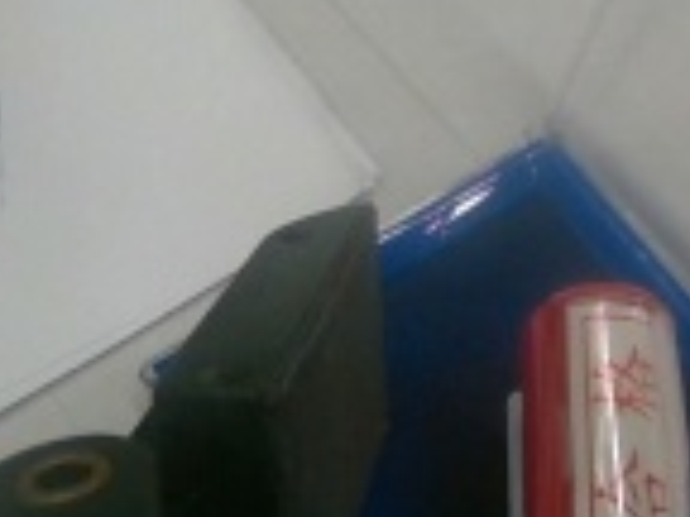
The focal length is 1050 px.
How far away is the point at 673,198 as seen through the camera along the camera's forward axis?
0.668 feet

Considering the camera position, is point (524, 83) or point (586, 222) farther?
point (524, 83)

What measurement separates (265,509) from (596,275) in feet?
0.392

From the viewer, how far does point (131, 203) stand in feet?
0.717

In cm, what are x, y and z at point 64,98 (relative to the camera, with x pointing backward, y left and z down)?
(-23.4, 5.7, -3.4)

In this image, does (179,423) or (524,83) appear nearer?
(179,423)

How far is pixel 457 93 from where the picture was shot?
22.3 centimetres

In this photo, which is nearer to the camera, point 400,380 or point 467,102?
point 400,380

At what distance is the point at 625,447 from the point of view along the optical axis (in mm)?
131

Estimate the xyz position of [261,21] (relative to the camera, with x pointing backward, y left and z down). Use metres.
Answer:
(-0.239, 0.018, -0.053)

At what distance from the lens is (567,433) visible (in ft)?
0.441

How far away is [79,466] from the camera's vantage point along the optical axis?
73 millimetres

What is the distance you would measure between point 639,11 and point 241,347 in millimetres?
179

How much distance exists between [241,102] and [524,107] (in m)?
0.060

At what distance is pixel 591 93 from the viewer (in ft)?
0.718

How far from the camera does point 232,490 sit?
74 millimetres

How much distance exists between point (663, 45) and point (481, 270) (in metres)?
0.078

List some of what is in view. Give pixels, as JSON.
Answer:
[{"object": "red cylindrical stamp", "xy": [610, 481]}]
